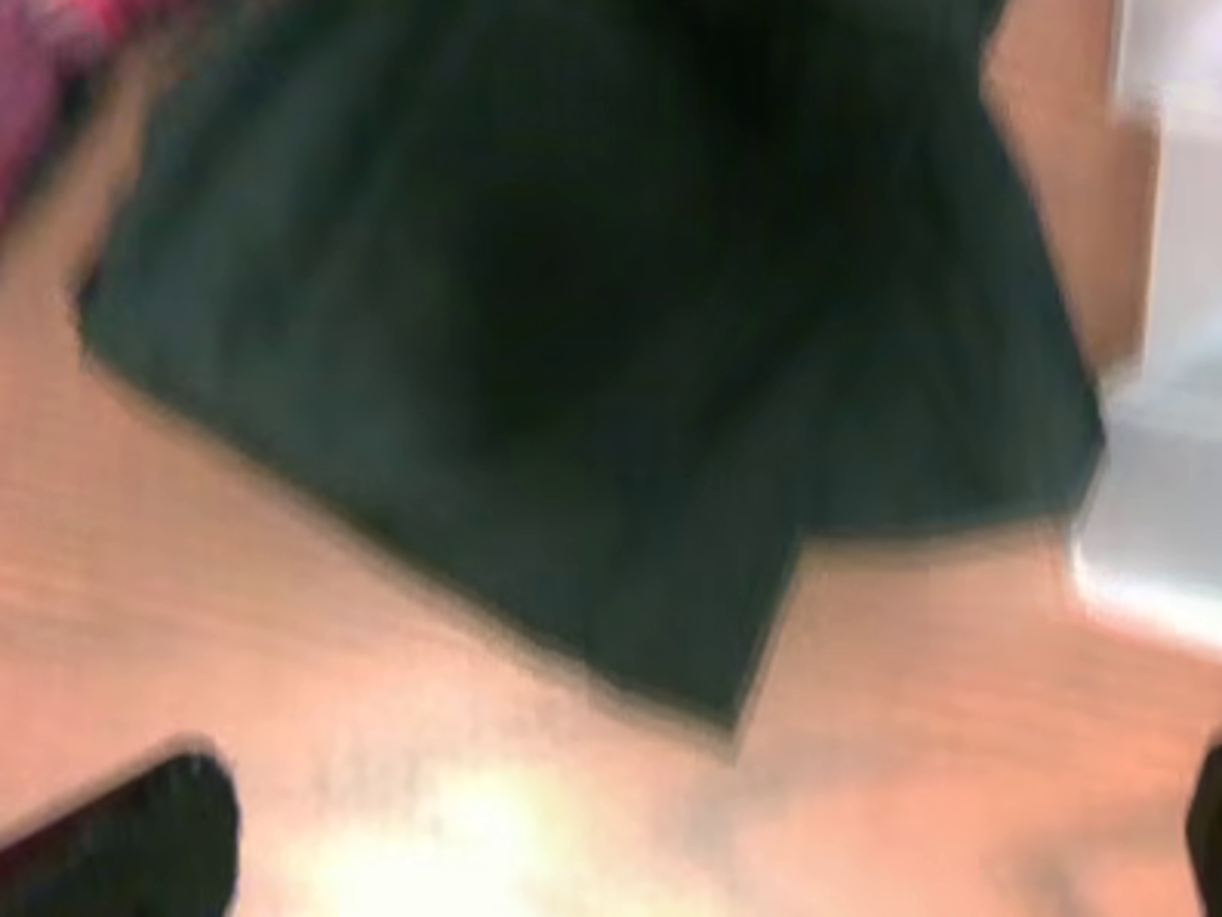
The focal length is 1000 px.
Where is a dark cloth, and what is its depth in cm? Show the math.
Position in the image: (577, 266)
Opposite edges: (84, 303), (1060, 303)
Size in the image = 1060 - 84 = 976 px
Real size ≈ 26.9 cm
Depth = focal length × real size / size in the image = 1000 × 26.9 / 976 = 27.6 cm
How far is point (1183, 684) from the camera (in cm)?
32.1
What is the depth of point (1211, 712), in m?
0.321
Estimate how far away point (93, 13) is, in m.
0.267
